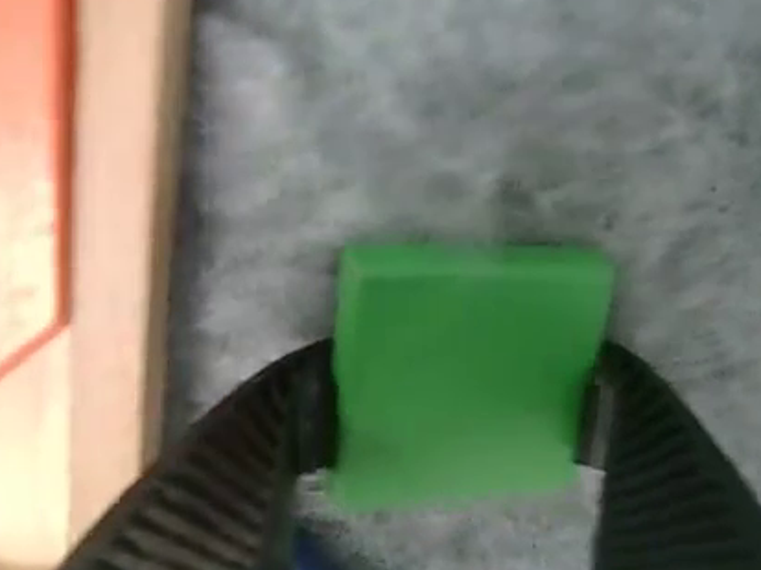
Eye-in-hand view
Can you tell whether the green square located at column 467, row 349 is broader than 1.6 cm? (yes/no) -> yes
